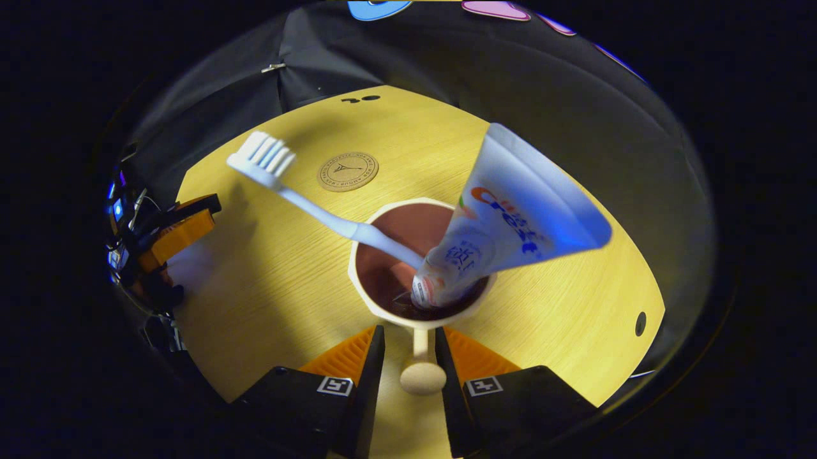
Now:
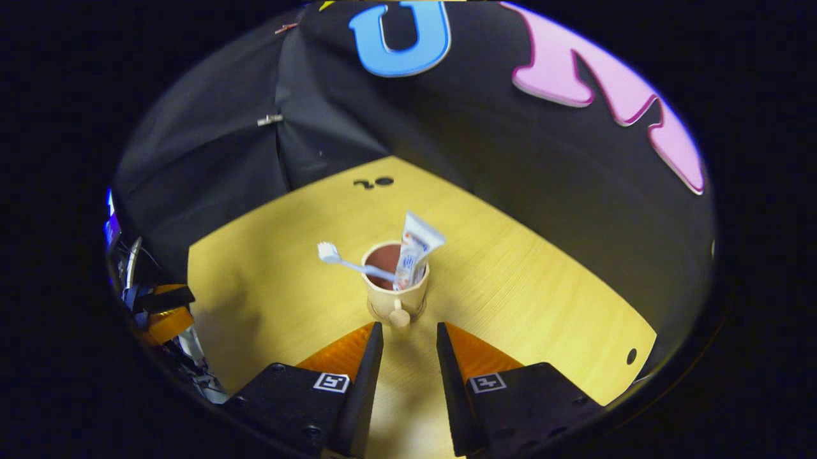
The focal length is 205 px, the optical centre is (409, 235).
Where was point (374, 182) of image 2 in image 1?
[360, 99]
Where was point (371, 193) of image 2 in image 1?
[358, 106]
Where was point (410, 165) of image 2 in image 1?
[400, 90]
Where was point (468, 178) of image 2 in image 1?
[450, 93]
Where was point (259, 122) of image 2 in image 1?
[263, 70]
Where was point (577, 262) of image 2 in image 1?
[569, 173]
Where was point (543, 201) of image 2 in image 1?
[520, 102]
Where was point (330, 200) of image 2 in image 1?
[318, 116]
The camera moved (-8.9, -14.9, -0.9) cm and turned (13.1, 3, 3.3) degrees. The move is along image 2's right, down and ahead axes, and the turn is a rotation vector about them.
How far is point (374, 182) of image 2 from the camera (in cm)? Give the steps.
Match in image 1: (360, 99)
Lens distortion: too large to triangulate
Depth ≈ 56.0 cm
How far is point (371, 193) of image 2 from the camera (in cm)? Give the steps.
Match in image 1: (358, 106)
Lens distortion: too large to triangulate
Depth ≈ 52.0 cm
